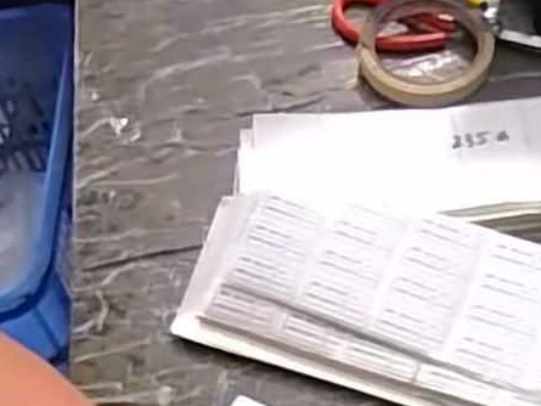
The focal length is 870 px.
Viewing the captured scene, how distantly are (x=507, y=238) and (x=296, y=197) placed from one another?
0.401 ft

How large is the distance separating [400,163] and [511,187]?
0.067m

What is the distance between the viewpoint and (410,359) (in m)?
0.449

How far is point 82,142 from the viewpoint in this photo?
1.955ft

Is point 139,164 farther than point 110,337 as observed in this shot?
Yes

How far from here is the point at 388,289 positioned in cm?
46.9

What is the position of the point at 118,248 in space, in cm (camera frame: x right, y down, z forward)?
(-8.9, 2.6, 53.3)

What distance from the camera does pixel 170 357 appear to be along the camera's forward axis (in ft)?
1.585

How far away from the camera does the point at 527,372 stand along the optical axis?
1.427ft

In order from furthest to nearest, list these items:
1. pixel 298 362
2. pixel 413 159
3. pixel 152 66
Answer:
pixel 152 66 > pixel 413 159 > pixel 298 362

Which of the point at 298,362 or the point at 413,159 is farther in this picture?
the point at 413,159

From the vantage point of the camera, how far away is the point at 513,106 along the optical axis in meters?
0.539

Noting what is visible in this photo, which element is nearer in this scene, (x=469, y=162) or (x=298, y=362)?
(x=298, y=362)

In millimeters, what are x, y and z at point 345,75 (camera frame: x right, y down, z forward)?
(53, -90, 609)

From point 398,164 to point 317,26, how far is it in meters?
0.178

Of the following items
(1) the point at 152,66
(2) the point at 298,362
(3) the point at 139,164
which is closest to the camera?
(2) the point at 298,362

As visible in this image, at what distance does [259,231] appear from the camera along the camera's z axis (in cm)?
49.3

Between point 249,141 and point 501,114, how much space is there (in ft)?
0.523

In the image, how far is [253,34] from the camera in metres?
0.651

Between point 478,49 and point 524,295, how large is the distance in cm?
21.1

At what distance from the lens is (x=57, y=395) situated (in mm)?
355

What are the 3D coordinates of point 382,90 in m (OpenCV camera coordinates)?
(0.077, -0.077, 0.592)

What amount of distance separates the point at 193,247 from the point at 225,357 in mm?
79
